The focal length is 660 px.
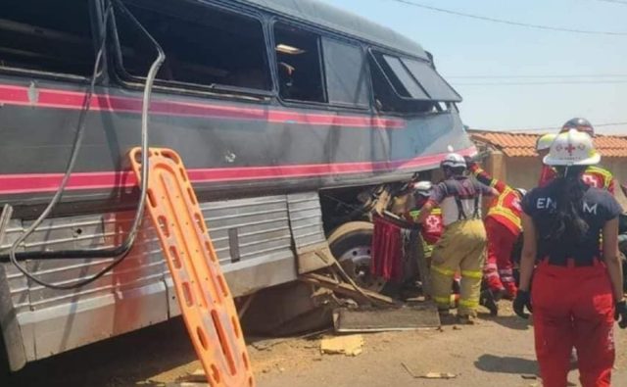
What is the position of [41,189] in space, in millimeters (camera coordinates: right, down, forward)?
(-1393, -20, 3377)

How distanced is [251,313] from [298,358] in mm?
839

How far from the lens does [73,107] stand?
3568mm

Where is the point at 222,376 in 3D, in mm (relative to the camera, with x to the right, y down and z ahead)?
(-506, 1023, 3680)

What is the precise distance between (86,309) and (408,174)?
3.91 meters

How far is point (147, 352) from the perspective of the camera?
5238mm

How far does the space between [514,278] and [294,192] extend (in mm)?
3099

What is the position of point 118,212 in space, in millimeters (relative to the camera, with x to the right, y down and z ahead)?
(-1130, 108, 3811)

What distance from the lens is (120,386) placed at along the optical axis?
4406mm

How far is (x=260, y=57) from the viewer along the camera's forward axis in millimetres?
5254

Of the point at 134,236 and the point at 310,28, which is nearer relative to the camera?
the point at 134,236

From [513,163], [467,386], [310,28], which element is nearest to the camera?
[467,386]

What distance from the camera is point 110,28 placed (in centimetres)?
388

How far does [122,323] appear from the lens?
381 cm

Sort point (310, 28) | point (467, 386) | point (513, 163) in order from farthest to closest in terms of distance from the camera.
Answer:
point (513, 163) → point (310, 28) → point (467, 386)

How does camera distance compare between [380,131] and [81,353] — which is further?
[380,131]

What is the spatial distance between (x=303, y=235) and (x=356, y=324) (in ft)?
3.04

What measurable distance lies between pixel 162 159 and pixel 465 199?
316 cm

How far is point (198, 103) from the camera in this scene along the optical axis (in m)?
4.39

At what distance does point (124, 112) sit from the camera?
3.88 meters

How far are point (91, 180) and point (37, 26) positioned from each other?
1.51 meters

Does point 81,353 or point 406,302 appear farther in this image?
point 406,302

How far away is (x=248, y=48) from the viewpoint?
534 centimetres
